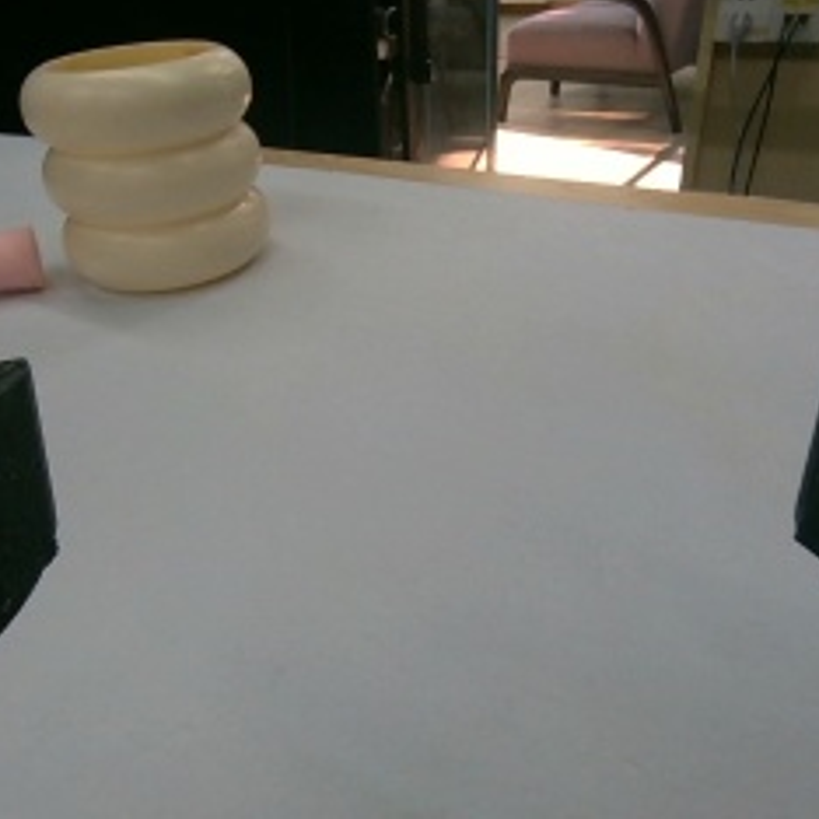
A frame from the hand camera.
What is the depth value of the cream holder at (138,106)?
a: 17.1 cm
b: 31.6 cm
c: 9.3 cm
b
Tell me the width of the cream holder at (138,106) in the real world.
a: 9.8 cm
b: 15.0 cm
a
